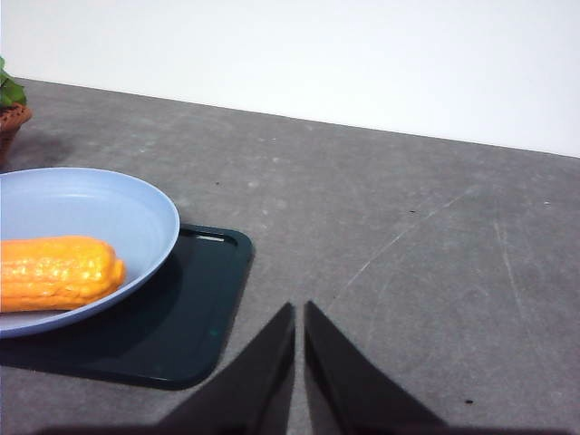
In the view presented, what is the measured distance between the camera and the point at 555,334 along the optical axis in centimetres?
31.5

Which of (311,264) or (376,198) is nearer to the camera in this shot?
(311,264)

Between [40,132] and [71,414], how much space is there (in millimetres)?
424

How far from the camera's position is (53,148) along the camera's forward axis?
491 millimetres

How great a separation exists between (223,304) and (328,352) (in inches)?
8.55

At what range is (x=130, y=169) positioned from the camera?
18.38 inches

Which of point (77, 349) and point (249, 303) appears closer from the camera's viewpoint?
point (77, 349)

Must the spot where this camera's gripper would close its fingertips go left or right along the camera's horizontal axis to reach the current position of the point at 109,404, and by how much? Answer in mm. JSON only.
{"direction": "left", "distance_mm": 104}

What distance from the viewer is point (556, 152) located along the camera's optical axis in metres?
0.679

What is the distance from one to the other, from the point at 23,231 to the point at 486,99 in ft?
2.097

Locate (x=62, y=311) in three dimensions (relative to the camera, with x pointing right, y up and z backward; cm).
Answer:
(-15.2, -6.2, -26.6)

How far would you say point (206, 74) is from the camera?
666 millimetres

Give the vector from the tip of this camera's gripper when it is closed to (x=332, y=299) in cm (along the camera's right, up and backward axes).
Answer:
(2.6, -3.6, -19.7)

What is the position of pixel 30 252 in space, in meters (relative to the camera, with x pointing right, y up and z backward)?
(-0.164, -0.022, -0.253)

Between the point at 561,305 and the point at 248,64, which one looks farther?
the point at 248,64

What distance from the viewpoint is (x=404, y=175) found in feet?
1.783

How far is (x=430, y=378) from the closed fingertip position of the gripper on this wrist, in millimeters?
183

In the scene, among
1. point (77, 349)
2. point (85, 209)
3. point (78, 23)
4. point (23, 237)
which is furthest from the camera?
point (78, 23)

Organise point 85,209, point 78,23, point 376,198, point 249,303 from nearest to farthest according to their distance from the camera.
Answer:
point 249,303 < point 85,209 < point 376,198 < point 78,23

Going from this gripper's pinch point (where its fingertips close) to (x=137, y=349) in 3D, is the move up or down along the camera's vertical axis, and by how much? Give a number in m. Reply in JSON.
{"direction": "down", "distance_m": 0.053}

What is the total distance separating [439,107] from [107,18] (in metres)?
0.539

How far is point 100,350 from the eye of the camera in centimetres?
25.1

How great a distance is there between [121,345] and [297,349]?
0.182 metres

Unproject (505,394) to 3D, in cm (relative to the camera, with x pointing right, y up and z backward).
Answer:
(13.3, -11.4, -26.2)

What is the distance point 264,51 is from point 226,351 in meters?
0.509

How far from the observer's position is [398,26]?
1.991 ft

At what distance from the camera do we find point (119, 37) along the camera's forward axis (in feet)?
2.124
